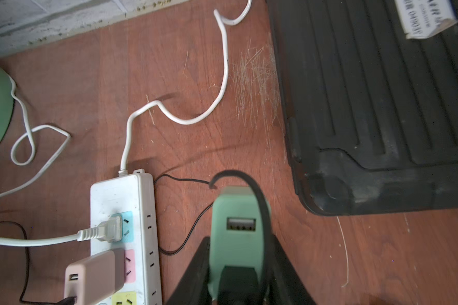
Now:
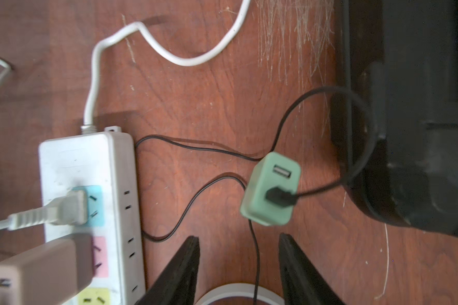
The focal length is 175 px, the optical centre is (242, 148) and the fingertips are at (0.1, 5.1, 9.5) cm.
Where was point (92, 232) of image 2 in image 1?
[125, 246]
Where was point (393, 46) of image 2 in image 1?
[299, 107]
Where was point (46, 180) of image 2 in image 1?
[93, 211]
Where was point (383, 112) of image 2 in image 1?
[299, 144]
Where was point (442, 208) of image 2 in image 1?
[333, 196]
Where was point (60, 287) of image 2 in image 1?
[105, 284]
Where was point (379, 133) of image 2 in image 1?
[298, 156]
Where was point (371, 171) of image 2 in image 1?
[301, 181]
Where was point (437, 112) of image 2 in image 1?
[322, 142]
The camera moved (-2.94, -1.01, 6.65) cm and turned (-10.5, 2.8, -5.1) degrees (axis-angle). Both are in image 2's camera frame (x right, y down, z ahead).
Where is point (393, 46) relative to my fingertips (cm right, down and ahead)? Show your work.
Same point in image 1: (299, 107)
Lens distortion: small
Without the rotation = (299, 107) rotated by (10.5, -2.8, 5.1) degrees = (298, 77)
Parallax in x = 298 - 393 = -95 px
Pixels from centre = 298 - 242 = 56 px
Depth = (focal length × move right - pixels from centre × move ahead) / parallax = (175 × (-2.94) - 56 × 6.65) / (-95) = (-514.5 - 372.4) / (-95) = -886.9 / (-95) = 9.3 cm
Right of the camera ≈ 8.1 cm
Down from the camera ≈ -5.1 cm
From the fingertips = (right, down, depth) - fingertips = (8.1, -5.1, 9.3) - (0.1, 5.1, 9.5) = (8.0, -10.2, -0.2) cm
If I closed now, would that point be between the fingertips? no
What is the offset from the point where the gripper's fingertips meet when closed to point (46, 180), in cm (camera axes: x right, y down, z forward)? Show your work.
Same point in image 1: (93, 211)
Lens distortion: small
Without the rotation = (93, 211) rotated by (10.5, -2.8, 5.1) degrees = (81, 165)
Parallax in x = 81 - 46 = 35 px
Pixels from centre = 81 - 242 = -161 px
Depth = (focal length × move right - pixels from centre × move ahead) / parallax = (175 × (-2.94) - (-161) × 6.65) / 35 = (-514.5 - (-1070.65)) / 35 = 556.15 / 35 = 15.9 cm
Right of the camera ≈ -18.0 cm
Down from the camera ≈ 2.7 cm
From the fingertips = (right, down, depth) - fingertips = (-18.0, 2.7, 15.9) - (0.1, 5.1, 9.5) = (-18.1, -2.4, 6.4) cm
If I closed now, would that point be between the fingertips? no
